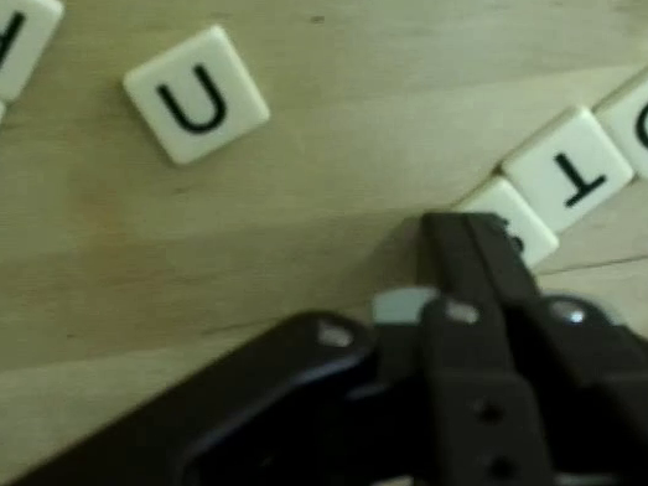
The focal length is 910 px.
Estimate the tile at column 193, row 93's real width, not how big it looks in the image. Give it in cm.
1.9cm.

